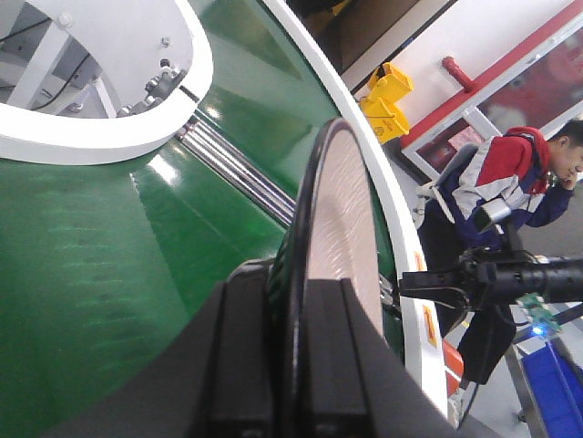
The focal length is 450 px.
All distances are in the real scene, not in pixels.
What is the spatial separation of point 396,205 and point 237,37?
0.58 meters

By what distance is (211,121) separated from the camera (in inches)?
29.59

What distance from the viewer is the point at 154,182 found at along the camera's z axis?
21.74 inches

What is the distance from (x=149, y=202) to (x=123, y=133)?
8.3 centimetres

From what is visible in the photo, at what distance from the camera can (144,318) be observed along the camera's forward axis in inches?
16.12

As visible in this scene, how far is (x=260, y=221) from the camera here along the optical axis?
0.67 metres

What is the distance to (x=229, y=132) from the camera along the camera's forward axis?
782mm

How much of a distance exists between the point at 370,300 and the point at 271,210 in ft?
1.62

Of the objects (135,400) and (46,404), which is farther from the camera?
(46,404)

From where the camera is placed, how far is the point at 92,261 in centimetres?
41.9

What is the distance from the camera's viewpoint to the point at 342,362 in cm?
8.1

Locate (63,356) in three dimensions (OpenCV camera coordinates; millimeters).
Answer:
(-167, 119, 345)

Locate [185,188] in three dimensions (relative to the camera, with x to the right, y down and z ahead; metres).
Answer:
(-0.129, -0.016, 0.596)

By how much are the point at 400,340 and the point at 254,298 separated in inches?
30.08

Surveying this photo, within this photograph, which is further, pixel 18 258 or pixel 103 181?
pixel 103 181

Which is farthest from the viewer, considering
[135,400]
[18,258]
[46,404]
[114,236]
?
[114,236]

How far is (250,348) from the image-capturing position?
8.6 centimetres
